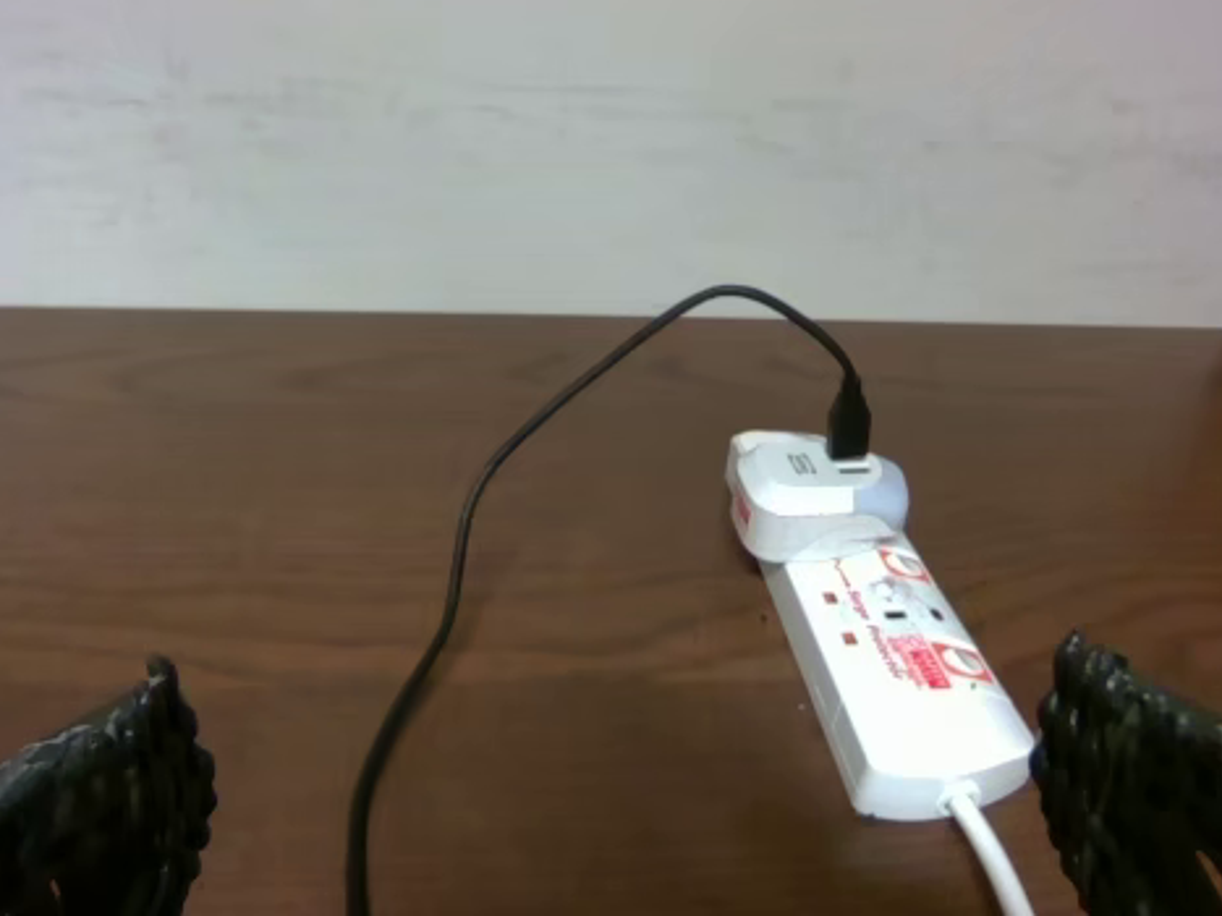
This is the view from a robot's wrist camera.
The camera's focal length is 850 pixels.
Prompt: Does the socket measure wider than 0.03 m across?
Response: yes

Prompt: Estimate the camera's range to the socket.
Response: 0.296 m

